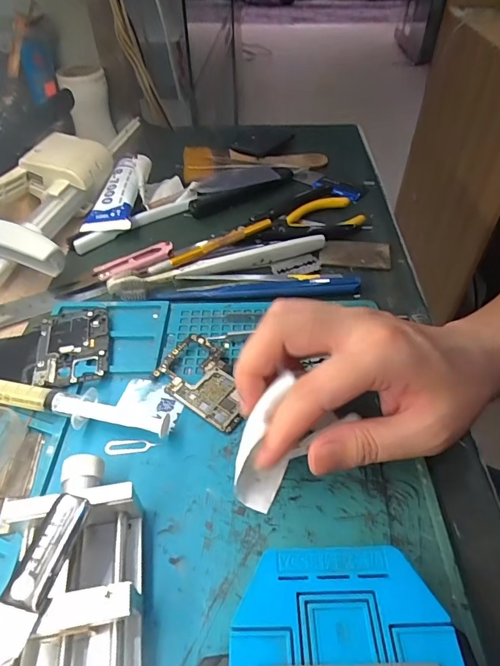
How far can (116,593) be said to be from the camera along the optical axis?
0.553 ft

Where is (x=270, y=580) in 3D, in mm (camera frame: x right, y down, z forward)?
(9, 104, 179)

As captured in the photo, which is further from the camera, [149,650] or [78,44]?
[78,44]

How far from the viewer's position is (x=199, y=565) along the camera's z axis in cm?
20.3

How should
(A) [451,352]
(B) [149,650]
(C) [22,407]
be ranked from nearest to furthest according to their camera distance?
(B) [149,650] → (A) [451,352] → (C) [22,407]

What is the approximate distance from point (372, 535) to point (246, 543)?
63 millimetres

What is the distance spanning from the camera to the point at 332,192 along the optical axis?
1.384ft

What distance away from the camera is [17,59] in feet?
1.48

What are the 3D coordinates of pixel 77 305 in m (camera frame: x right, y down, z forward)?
(-0.131, -0.021, 0.324)

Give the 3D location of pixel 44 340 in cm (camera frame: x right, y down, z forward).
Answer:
(-14.5, 0.6, 29.9)

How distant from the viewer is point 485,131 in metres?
0.81

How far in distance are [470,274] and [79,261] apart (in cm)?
80.9

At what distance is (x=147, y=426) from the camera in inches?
9.75

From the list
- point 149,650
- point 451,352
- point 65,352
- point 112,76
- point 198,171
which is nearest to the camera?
point 149,650

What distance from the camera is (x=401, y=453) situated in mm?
203

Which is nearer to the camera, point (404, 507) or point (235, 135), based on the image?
point (404, 507)

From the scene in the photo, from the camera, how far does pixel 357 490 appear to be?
226 millimetres

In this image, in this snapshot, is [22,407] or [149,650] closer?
[149,650]

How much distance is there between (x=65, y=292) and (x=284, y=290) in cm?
17.7

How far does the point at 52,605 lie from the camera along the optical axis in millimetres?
167

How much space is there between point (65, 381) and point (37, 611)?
0.14m

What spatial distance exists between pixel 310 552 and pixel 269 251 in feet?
0.77
